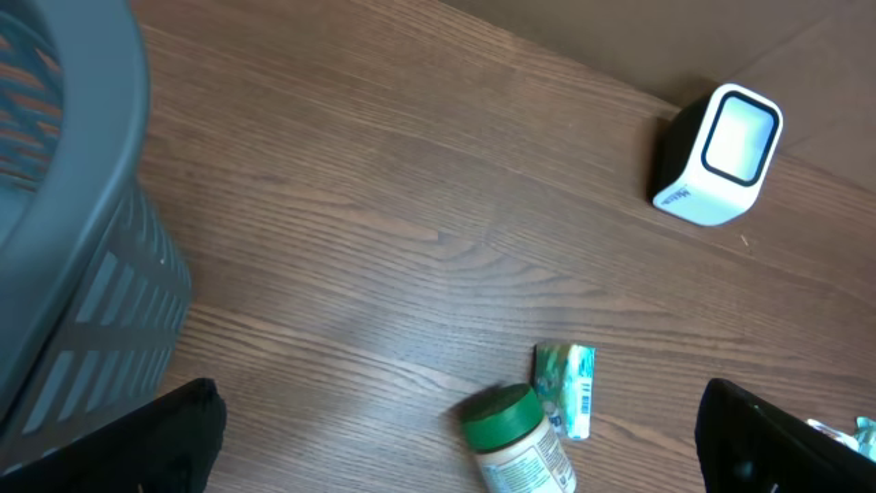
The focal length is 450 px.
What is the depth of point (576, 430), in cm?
36.1
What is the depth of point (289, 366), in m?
0.363
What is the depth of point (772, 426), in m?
0.073
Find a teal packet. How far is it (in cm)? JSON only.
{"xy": [564, 360], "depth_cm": 37.8}
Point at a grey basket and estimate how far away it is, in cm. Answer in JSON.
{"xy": [96, 282], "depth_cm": 17.3}
